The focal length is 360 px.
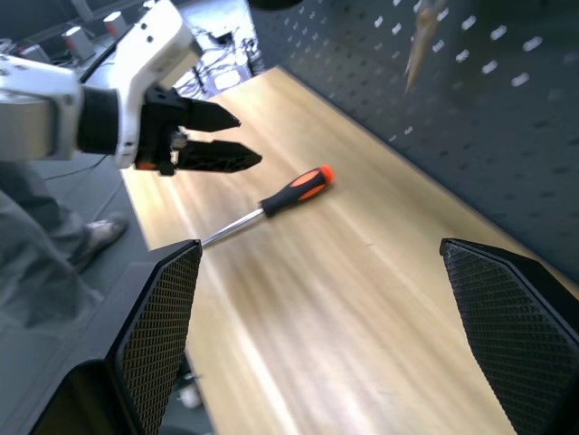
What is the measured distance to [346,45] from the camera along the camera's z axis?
0.414 m

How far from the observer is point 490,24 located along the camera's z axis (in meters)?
0.246

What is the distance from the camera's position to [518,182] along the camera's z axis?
296mm

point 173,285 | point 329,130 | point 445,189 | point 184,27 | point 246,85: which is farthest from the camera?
point 246,85

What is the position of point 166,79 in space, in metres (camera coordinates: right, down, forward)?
(-0.085, -0.098, 0.256)

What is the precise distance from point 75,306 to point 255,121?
79.9 centimetres

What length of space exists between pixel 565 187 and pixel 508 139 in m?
0.054

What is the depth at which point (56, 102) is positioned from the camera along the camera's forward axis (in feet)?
0.770

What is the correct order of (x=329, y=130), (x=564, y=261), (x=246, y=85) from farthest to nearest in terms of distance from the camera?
(x=246, y=85)
(x=329, y=130)
(x=564, y=261)

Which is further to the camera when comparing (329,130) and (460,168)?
(329,130)

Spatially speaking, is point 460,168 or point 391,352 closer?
point 391,352

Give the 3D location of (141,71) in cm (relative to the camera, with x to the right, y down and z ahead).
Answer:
(-9.8, -9.8, 24.2)

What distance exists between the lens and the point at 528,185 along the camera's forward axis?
0.288 m

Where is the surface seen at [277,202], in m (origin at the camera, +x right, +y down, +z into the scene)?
(-0.007, -0.013, 0.372)

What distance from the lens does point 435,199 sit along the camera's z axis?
1.155 feet

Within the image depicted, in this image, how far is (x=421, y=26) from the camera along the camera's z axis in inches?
10.67

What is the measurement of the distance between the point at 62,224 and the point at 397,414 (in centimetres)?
123.6

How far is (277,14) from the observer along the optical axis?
52.9 cm

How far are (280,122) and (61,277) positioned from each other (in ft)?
2.472

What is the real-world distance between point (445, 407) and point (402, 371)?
0.035 metres

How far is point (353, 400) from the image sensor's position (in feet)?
0.829

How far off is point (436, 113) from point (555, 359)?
1.054 feet
